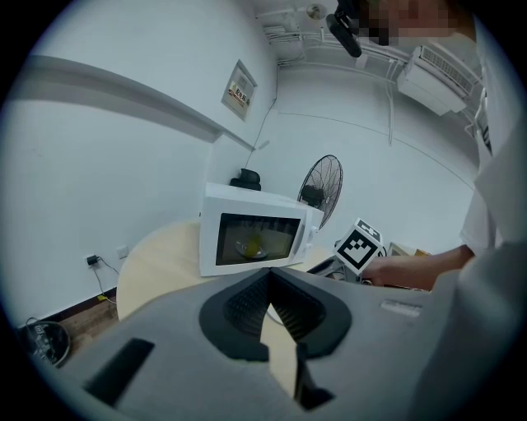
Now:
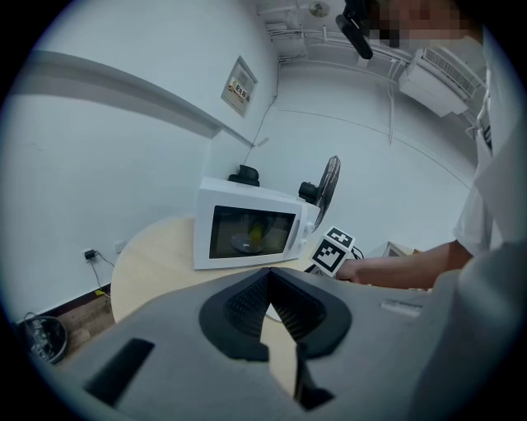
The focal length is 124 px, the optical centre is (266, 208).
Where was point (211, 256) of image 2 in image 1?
[217, 263]
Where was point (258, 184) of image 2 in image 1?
[259, 187]
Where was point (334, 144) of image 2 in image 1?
[335, 145]
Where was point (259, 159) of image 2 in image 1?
[260, 162]
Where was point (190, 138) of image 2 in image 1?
[192, 143]
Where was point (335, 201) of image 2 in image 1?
[337, 203]
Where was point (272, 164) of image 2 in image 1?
[274, 167]
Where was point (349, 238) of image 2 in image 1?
moved
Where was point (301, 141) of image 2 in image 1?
[302, 144]
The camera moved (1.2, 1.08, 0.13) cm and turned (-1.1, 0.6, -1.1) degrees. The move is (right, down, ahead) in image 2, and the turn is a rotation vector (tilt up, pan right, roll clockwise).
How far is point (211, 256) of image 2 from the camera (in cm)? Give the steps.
In image 1: (217, 263)
Lens distortion: too large to triangulate
Estimated depth: about 33.4 cm
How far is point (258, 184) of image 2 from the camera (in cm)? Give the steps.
In image 1: (259, 187)
Lens distortion: small
With the camera's turn undone = (259, 187) rotated by (1.1, -0.6, 1.1) degrees = (258, 184)
Shift in x = 258 - 258 = 0 px, too small to triangulate
Estimated depth: about 174.9 cm
